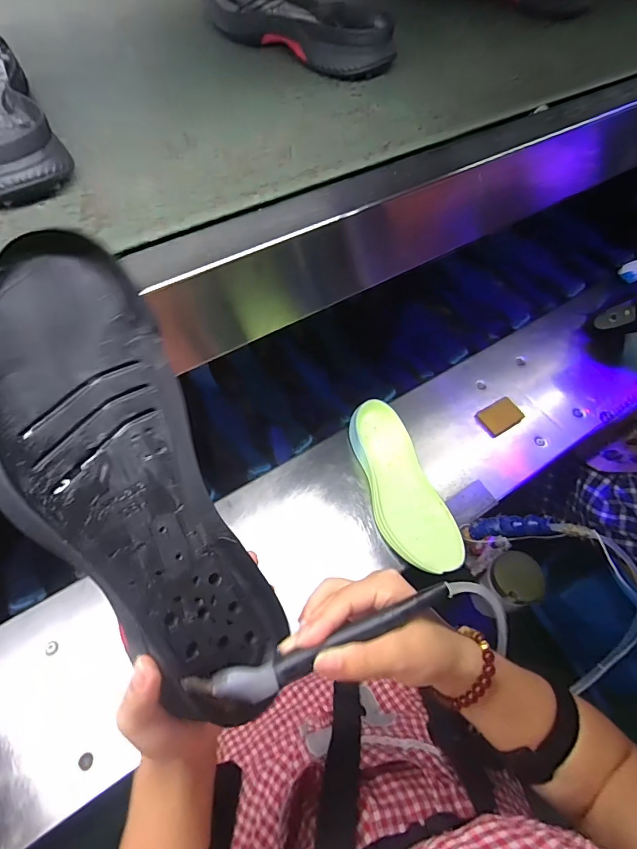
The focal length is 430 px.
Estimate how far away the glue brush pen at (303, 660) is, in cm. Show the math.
Edges: (189, 694), (452, 594)
Physical size across the line of sight ≈ 17.6 cm
Size in pixels = sqrt((452 - 189)^2 + (694 - 594)^2) = 281 px
Depth = focal length * physical size / size in pixels = 430 * 17.6 / 281 = 26.9 cm
